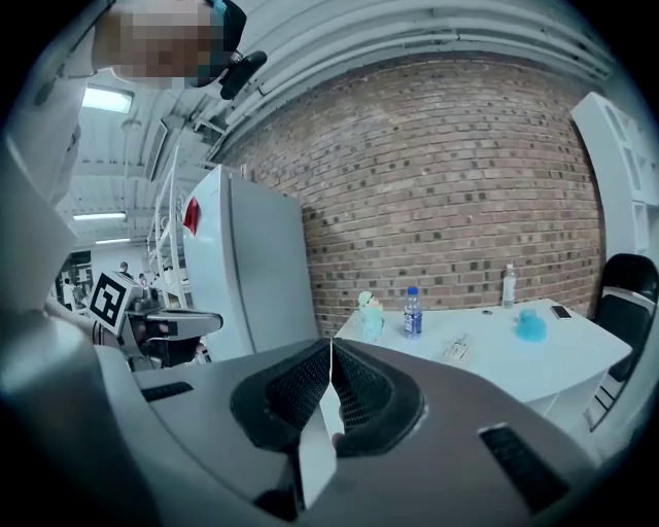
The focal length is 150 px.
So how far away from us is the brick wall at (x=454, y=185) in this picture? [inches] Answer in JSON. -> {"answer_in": 24.4}
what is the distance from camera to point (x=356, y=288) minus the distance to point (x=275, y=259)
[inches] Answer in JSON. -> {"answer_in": 7.7}
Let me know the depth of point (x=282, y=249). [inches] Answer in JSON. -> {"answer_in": 30.9}
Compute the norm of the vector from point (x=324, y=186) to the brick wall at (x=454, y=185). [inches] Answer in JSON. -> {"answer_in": 29.2}
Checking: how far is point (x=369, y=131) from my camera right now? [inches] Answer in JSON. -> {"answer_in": 29.9}
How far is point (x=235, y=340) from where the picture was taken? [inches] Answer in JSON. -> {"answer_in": 20.9}
